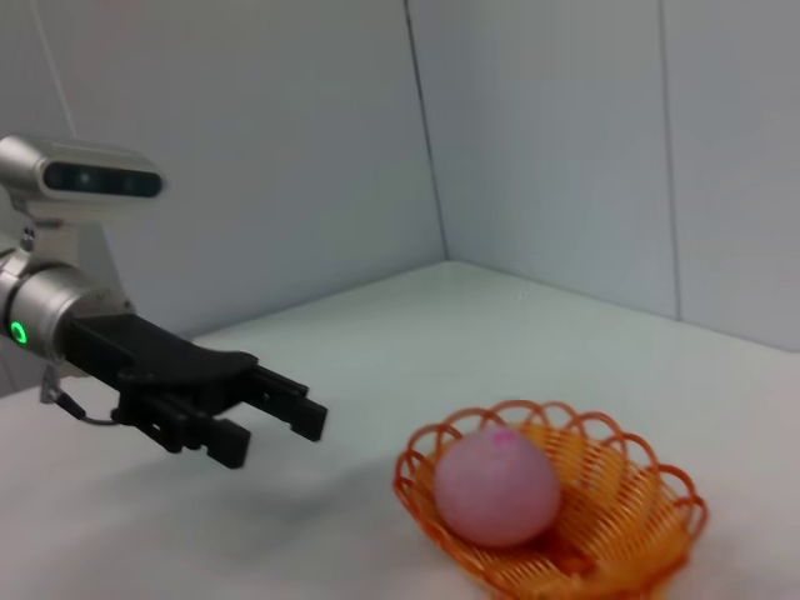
Operator: Quick one: the peach wider than 3.6 cm?
A: Yes
B: No
Robot: A
Operator: From the camera's view, compared with the peach, is the basket located at (636, 531) right or left?
A: left
B: right
Robot: B
